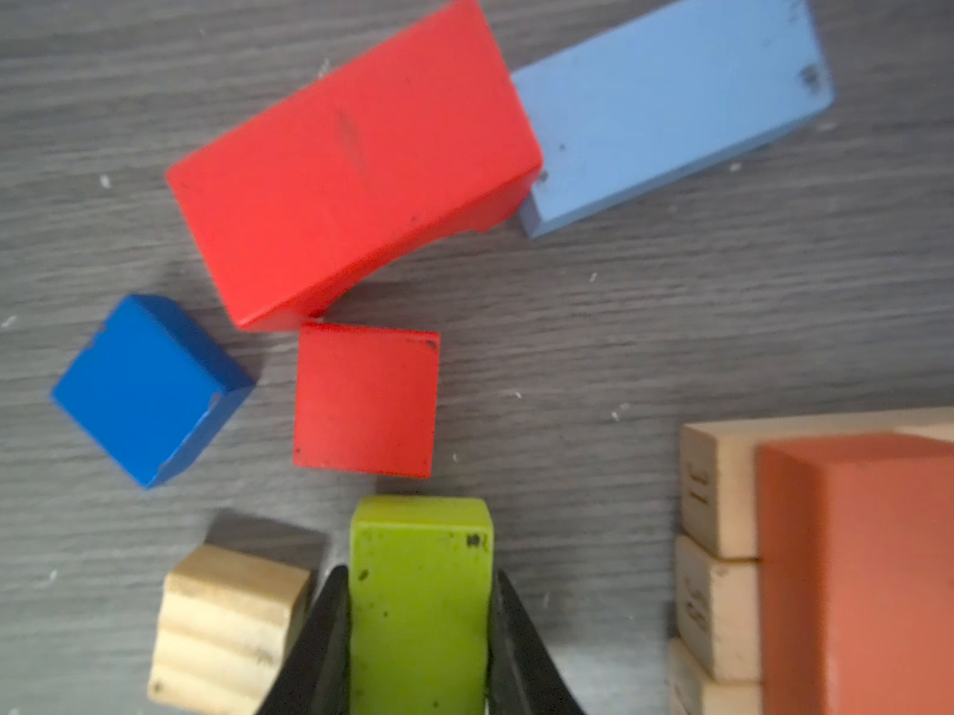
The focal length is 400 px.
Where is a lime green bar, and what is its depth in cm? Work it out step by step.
Position in the image: (420, 540)
Edge pixels: (351, 604), (488, 608)
Size in the image = √((488 - 351)² + (608 - 604)²) = 137 px
Physical size ≈ 2.7 cm
Depth = focal length · physical size / size in the image = 400 · 2.7 / 137 = 7.9 cm
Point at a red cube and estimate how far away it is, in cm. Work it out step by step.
Position in the image: (368, 370)
Edge pixels: (360, 471), (371, 327)
Size in the image = √((371 - 360)² + (471 - 327)²) = 144 px
Physical size ≈ 2.9 cm
Depth = focal length · physical size / size in the image = 400 · 2.9 / 144 = 8.1 cm
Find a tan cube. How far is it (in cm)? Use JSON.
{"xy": [233, 612], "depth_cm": 9.3}
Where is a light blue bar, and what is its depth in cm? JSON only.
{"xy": [706, 78], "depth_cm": 7.8}
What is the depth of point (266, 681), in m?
0.095
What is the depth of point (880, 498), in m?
0.066
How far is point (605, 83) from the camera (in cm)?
7.9
